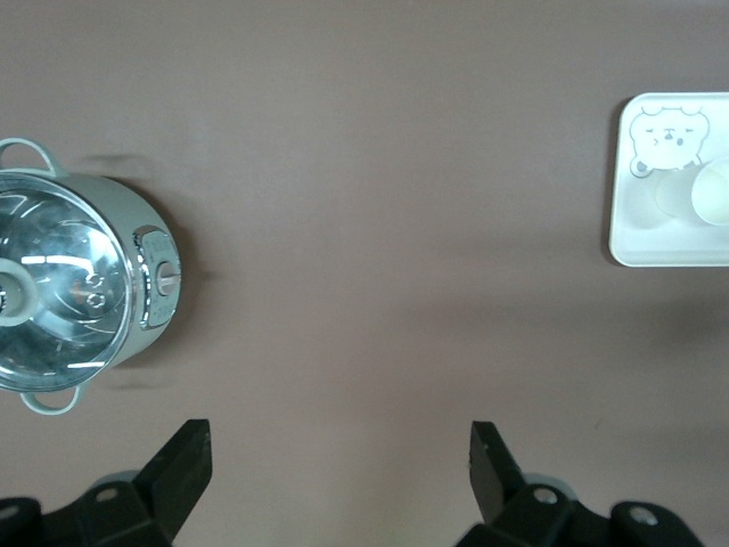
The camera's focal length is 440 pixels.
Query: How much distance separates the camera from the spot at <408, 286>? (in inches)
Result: 23.9 inches
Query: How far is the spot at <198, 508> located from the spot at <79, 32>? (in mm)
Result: 680 millimeters
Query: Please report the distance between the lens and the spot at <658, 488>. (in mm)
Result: 653 millimeters
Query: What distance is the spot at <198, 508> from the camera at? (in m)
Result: 0.666 meters
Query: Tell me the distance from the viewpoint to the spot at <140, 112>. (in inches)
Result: 22.5 inches
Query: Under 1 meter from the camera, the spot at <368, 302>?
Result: Yep
